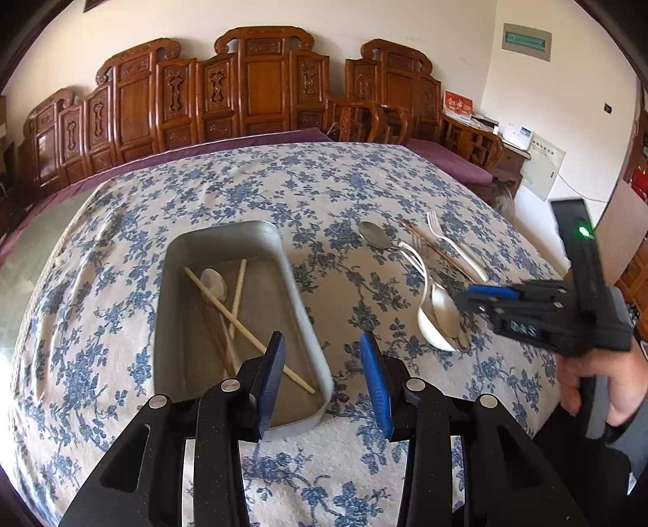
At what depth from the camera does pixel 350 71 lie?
104.6 centimetres

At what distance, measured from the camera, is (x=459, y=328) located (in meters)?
0.241

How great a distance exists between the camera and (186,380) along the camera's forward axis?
18.1 centimetres

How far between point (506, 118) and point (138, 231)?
2250mm

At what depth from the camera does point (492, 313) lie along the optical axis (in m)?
0.159

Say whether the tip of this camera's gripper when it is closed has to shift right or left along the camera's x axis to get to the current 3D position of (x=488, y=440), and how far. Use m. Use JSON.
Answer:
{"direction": "right", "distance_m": 0.047}

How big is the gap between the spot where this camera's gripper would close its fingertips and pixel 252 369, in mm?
49

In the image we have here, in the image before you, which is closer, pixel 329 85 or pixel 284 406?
pixel 284 406

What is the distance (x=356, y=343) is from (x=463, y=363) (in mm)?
116

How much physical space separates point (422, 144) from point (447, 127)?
1.176ft

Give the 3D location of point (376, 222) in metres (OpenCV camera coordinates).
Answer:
(0.082, -0.084, 0.378)

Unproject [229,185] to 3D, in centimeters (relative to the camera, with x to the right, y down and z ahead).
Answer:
(-18.2, -17.6, 43.6)

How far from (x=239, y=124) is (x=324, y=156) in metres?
0.793

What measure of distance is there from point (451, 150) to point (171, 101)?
1.656 m

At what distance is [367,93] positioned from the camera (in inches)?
44.88

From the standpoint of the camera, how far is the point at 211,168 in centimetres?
49.6

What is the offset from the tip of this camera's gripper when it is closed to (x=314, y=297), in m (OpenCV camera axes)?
(-0.010, -0.012, 0.134)

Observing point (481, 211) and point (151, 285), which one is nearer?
point (151, 285)

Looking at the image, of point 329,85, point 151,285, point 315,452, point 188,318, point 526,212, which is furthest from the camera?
point 526,212

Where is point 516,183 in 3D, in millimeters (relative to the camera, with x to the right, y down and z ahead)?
(1422, -681, 1334)

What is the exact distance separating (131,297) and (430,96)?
182.0 cm

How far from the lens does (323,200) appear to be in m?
0.408

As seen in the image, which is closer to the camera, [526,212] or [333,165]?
[333,165]

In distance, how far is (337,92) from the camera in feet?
3.732

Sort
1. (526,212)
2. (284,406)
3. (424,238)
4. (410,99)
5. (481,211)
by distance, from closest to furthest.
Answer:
(284,406) → (424,238) → (481,211) → (410,99) → (526,212)

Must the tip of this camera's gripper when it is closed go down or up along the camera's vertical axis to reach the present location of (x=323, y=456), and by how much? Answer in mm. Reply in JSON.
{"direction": "down", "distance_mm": 103}

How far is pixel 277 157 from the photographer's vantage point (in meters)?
0.552
